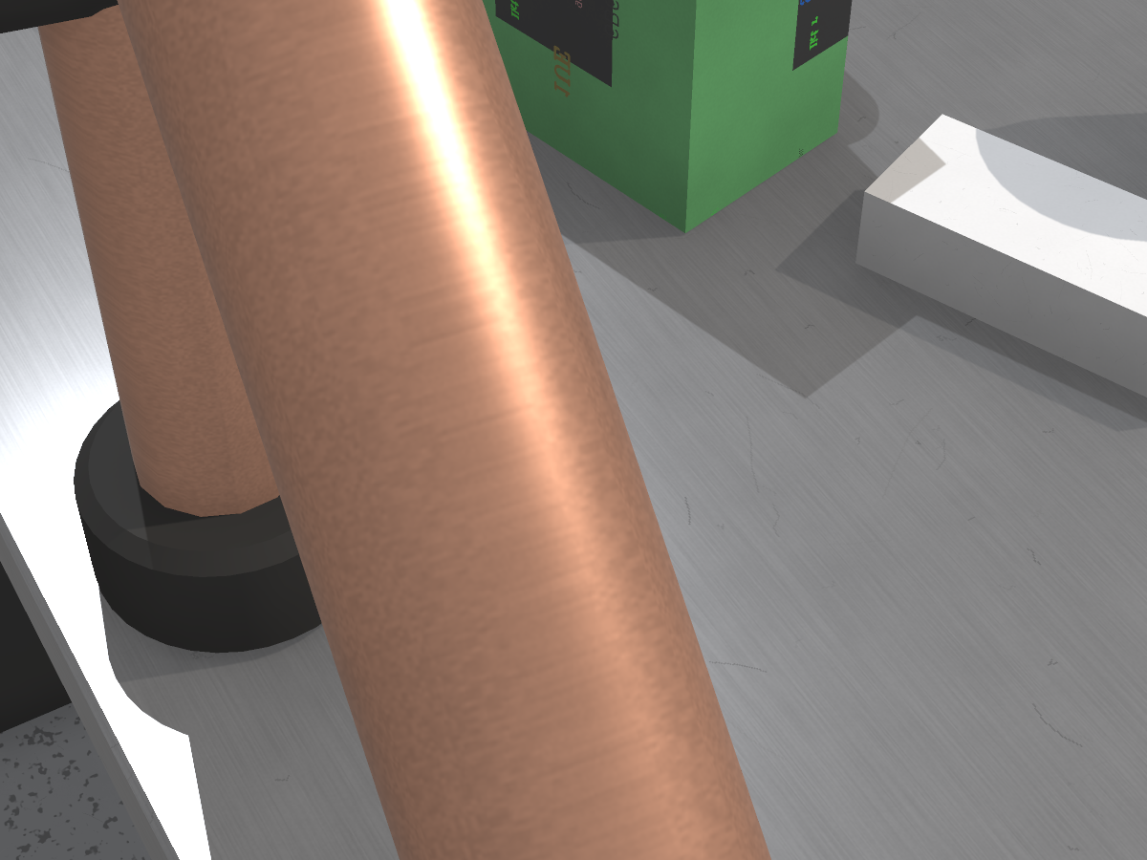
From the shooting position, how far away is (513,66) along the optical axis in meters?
0.614

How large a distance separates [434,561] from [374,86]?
5.1 cm

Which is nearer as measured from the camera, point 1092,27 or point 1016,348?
point 1016,348

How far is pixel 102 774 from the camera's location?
138.7 cm

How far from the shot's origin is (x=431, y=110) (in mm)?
228

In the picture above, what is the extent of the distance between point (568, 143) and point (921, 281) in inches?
4.39

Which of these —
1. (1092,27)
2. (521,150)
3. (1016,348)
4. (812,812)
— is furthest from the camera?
(1092,27)

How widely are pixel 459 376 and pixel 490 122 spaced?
2.9 cm

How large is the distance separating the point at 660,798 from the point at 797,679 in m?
0.267

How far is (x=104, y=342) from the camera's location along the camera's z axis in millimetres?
565

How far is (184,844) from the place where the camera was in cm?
45.7

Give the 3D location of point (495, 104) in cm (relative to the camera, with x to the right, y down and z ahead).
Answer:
(-0.9, -3.6, 23.6)

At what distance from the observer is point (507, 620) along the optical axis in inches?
8.77

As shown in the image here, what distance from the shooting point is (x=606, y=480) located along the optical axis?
0.231 meters

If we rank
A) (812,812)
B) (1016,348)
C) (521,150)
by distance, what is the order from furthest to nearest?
(1016,348)
(812,812)
(521,150)

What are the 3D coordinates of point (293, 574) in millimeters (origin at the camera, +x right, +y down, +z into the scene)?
(-63, 32, 477)

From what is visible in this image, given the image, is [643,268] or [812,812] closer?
[812,812]

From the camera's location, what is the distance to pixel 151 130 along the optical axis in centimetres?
39.8

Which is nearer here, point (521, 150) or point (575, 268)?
point (521, 150)

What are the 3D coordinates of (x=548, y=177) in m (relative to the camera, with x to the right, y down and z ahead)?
(-0.007, -0.073, 0.613)

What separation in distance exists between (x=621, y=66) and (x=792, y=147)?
0.064 meters

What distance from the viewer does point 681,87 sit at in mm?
561

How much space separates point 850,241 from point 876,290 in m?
0.021
